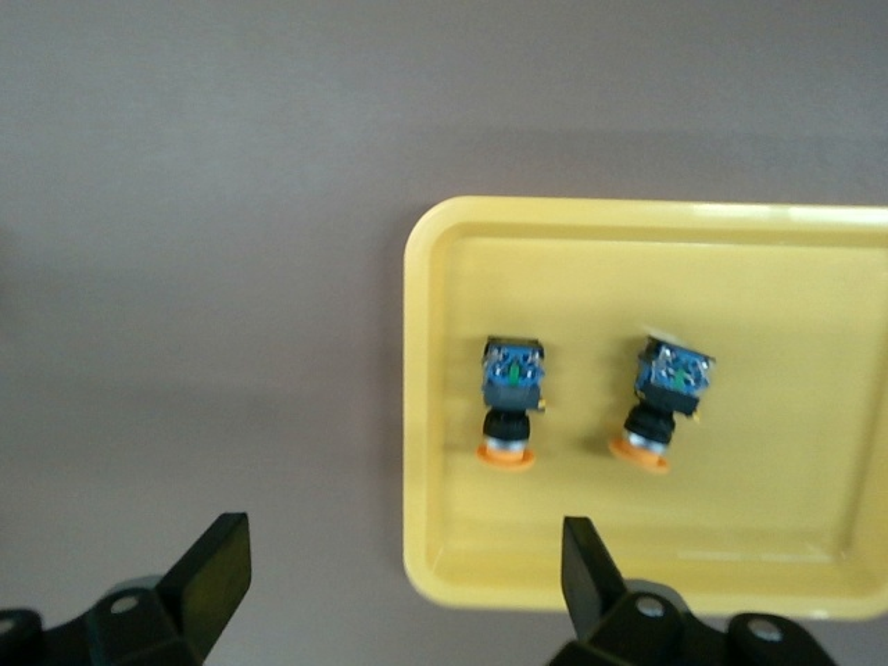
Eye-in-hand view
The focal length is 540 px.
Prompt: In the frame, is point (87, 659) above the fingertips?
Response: no

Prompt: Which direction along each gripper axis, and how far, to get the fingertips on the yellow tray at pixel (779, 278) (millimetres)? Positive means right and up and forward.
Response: (+219, +75, +175)

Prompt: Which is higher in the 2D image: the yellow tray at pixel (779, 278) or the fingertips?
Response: the yellow tray at pixel (779, 278)

